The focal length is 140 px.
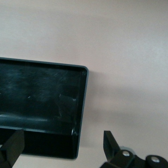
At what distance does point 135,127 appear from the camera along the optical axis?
45.0 cm

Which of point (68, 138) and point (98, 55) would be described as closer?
point (98, 55)

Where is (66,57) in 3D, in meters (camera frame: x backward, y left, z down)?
(-0.393, 0.052, -0.076)

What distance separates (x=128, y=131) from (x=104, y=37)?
1.011 feet

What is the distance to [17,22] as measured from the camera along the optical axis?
36.5 centimetres

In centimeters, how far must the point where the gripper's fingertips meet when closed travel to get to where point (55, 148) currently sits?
24.8

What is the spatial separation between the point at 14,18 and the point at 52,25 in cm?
10.7

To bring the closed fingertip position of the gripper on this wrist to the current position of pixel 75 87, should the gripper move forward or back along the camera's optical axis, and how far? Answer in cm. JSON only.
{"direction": "forward", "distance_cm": 24.8}

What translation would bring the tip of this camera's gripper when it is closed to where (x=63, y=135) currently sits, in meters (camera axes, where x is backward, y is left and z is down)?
(-0.270, 0.044, 0.108)

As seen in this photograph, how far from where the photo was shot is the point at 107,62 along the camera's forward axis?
1.327 ft

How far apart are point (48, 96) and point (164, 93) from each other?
360 mm

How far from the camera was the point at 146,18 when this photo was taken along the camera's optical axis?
0.39 m

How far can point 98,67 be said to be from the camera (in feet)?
1.33

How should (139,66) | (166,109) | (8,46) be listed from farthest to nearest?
(166,109) > (139,66) > (8,46)

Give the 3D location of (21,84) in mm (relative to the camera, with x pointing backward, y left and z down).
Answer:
(-397, 189, 1)

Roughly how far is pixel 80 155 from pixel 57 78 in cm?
27.4

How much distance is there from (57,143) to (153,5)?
476mm

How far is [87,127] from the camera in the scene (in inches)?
17.30

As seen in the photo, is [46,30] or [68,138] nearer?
[46,30]

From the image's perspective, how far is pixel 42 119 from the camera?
0.42 meters

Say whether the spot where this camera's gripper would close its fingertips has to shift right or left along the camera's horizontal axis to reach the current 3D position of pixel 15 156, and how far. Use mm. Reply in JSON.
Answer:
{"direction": "left", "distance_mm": 42}

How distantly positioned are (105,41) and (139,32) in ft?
0.33

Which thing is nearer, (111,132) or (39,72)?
(39,72)

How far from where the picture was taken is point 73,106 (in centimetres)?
42.2

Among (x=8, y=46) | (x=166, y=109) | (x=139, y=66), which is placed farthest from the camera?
(x=166, y=109)

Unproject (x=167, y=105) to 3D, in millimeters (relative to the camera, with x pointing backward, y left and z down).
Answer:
(-444, -263, 69)

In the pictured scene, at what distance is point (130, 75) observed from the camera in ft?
1.37
